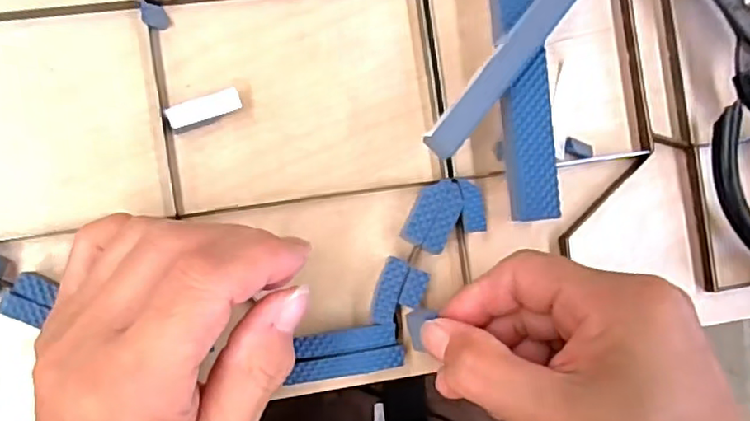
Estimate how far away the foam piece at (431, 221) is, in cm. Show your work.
Endpoints: (450, 179), (416, 248)
Physical size ≈ 3.2 cm
Size in pixels = √((450 − 416)² + (248 − 179)²) = 77 px
Focal length ≈ 600 px
Distance = focal length × physical size / size in pixels = 600 × 3.2 / 77 = 24.9 cm
